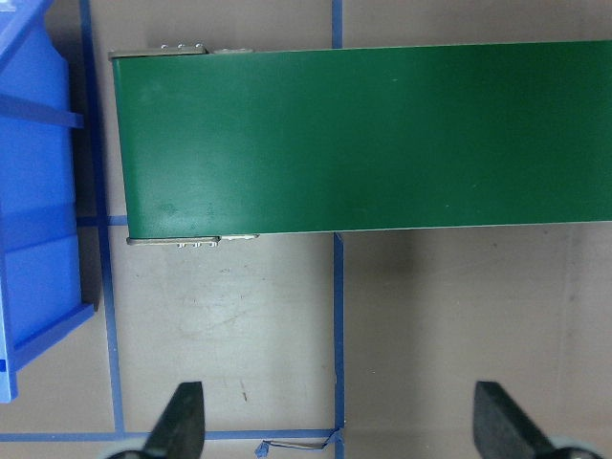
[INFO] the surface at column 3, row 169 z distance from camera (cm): 32.6
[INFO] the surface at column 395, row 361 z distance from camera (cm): 47.1
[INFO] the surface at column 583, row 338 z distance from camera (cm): 46.8
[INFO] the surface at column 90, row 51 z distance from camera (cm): 42.3
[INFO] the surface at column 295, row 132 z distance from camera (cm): 36.8
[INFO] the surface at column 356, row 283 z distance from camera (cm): 45.8
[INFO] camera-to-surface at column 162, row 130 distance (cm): 36.8
